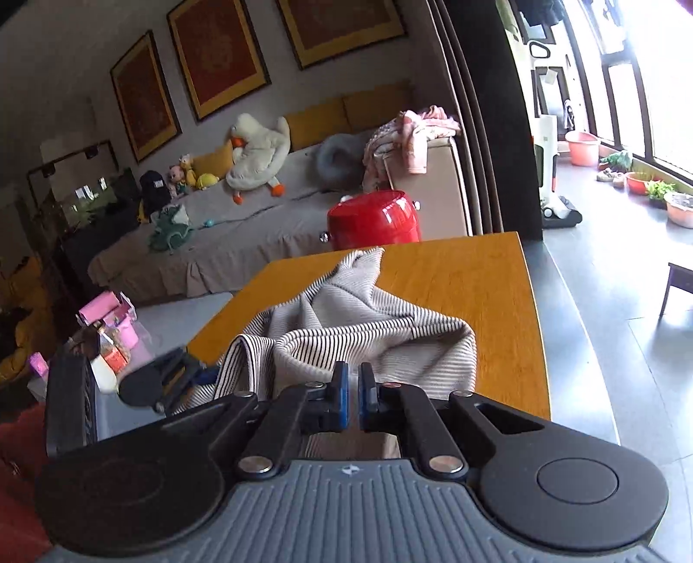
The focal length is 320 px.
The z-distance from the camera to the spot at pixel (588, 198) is 1.83 metres.
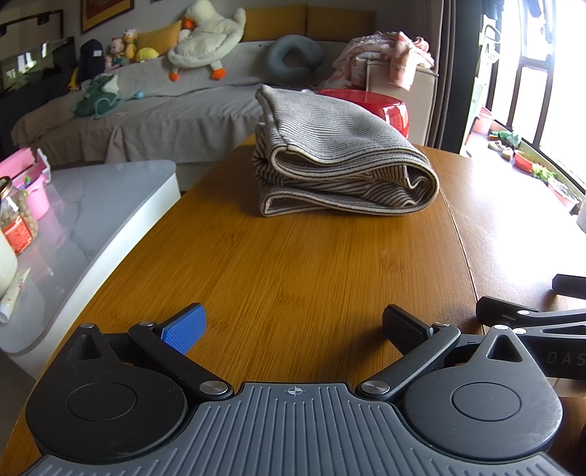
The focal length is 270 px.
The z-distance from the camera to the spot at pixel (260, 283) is 0.18 metres.
